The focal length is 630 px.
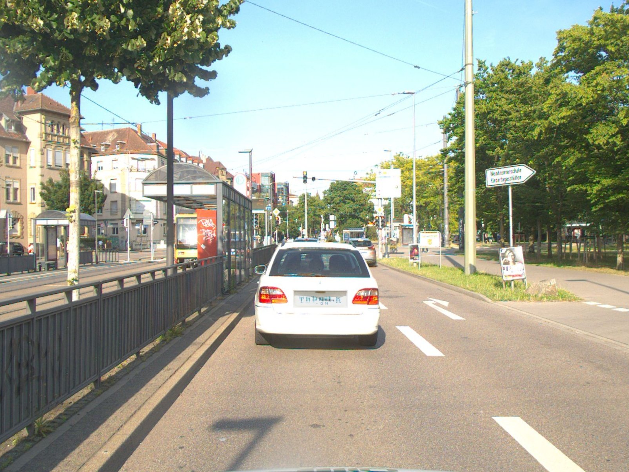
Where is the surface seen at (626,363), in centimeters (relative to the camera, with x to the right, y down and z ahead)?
(399, 155, 813)

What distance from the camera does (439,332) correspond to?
1095cm

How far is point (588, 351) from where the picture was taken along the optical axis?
29.7ft

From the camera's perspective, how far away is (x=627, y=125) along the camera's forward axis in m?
21.8

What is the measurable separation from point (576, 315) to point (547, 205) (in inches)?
735

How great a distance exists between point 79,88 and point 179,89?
1066 mm

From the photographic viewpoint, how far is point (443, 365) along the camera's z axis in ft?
25.9

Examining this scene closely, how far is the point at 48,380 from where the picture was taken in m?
4.67

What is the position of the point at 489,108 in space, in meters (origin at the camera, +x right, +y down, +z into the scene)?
(9.19, -6.38, 33.39)

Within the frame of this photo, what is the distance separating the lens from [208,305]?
12.8 meters

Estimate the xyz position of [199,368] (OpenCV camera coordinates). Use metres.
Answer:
(-1.33, 1.47, 7.38)

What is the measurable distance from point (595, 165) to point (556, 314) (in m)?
17.2

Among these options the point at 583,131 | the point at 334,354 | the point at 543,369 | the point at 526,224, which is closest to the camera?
the point at 543,369

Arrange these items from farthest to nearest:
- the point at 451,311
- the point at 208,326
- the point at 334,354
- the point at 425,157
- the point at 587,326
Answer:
1. the point at 425,157
2. the point at 451,311
3. the point at 587,326
4. the point at 208,326
5. the point at 334,354

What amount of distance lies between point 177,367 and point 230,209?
922 centimetres

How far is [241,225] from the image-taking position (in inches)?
737

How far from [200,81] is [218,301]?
7.46 m

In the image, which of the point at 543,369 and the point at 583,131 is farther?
the point at 583,131

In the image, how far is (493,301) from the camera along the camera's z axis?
54.0 ft

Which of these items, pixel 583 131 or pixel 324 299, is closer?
pixel 324 299

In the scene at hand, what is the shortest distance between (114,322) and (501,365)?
184 inches

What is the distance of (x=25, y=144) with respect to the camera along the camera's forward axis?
72.8 m
